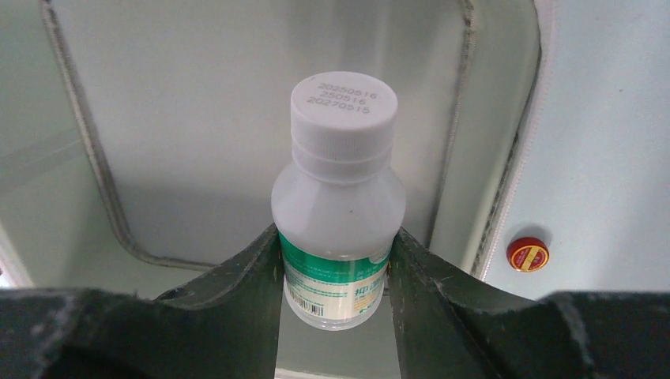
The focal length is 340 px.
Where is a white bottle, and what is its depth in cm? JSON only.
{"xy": [338, 191], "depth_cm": 9.7}
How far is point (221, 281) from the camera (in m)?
0.084
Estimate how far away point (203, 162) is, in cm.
23.4
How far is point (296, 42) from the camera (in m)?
0.189
